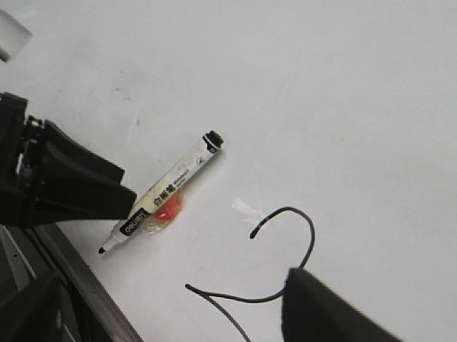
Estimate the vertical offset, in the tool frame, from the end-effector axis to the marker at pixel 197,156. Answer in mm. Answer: 22 mm down
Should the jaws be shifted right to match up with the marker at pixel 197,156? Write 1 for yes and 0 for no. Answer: 1
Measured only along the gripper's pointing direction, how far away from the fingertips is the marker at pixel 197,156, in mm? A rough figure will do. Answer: 206 mm
